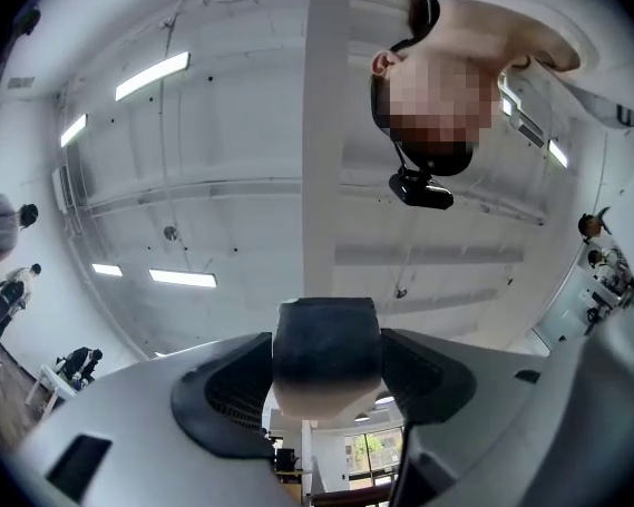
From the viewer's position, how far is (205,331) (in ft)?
13.70

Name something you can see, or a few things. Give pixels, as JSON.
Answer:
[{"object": "small dark block", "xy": [324, 350]}]

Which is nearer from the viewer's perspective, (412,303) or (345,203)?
(345,203)

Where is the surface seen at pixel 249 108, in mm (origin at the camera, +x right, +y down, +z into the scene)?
(-865, -1793, 1642)

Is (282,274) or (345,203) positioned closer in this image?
(345,203)

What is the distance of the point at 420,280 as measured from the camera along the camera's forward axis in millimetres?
3387

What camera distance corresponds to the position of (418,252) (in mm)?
2941

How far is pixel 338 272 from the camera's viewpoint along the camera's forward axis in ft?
10.55

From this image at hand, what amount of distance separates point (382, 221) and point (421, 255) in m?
1.17

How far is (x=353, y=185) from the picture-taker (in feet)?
6.83

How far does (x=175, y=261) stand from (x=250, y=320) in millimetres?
2176

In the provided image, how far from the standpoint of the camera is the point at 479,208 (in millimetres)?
2248

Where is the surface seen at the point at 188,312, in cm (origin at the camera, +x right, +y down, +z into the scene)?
(-342.0, 156.5, 379.5)

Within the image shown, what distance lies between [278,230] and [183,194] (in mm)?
1609

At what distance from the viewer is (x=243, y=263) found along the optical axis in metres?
3.04

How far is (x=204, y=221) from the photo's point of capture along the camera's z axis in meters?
2.58

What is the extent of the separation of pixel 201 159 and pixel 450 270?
17.051 ft

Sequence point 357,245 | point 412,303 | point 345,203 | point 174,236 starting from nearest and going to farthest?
point 174,236 < point 345,203 < point 357,245 < point 412,303
